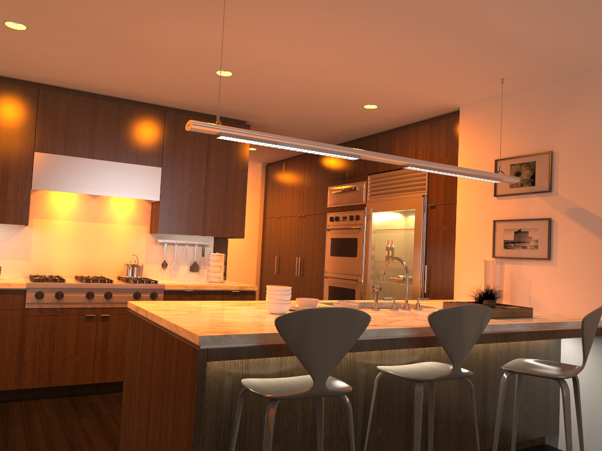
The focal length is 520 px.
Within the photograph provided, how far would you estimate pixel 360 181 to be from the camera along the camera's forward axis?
19.0 ft

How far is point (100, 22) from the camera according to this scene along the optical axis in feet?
10.4

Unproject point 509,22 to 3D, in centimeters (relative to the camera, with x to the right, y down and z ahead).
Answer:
(117, -114, 291)

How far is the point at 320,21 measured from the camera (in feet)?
9.88

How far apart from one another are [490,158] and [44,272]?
3.98 m

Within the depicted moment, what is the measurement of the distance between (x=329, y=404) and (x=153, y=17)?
7.86 feet

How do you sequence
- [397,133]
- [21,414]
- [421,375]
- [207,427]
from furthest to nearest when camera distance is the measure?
[397,133]
[21,414]
[421,375]
[207,427]

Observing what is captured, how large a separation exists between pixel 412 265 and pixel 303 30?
264cm

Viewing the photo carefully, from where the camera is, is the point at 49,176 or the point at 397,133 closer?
the point at 49,176

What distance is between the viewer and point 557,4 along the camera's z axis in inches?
106

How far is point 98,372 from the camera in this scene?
14.1 ft

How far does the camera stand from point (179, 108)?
16.6ft

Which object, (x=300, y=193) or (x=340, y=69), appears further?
(x=300, y=193)

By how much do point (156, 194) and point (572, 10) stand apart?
362 cm

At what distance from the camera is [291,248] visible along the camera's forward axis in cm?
708

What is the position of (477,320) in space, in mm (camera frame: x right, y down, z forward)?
(846, 455, 2496)

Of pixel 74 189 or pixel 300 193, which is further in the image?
pixel 300 193

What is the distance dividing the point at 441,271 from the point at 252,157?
3.68m

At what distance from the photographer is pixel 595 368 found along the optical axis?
3.38 metres

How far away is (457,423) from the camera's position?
3.08m

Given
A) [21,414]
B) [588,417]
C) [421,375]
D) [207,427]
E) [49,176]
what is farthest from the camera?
[49,176]

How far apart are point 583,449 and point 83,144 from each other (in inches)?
171

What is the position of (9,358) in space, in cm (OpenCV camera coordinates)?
(-222, 101, 397)
